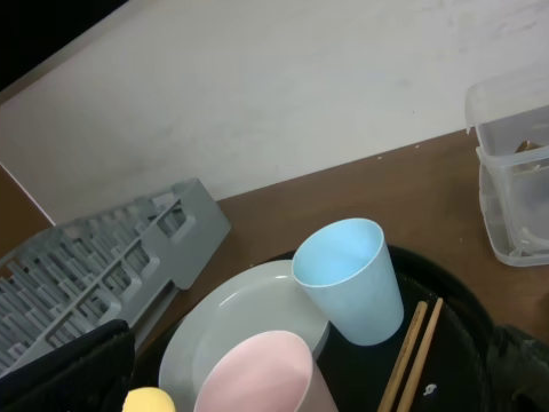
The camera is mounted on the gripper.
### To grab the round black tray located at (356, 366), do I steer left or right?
right

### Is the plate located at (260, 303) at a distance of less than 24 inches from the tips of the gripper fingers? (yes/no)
yes

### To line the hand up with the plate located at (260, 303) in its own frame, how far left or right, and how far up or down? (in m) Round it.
left: 0.06 metres and down: 0.20 metres

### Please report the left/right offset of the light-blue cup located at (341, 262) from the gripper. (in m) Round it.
right: 0.03 metres

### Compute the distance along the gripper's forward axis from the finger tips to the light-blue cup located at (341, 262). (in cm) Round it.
roughly 20 centimetres

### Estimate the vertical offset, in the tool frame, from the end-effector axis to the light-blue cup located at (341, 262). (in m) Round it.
down: 0.11 metres

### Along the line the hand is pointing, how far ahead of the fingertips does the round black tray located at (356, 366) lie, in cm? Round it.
roughly 14 centimetres

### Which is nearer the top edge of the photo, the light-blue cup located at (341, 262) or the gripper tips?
the light-blue cup located at (341, 262)

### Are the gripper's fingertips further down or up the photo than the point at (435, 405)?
up

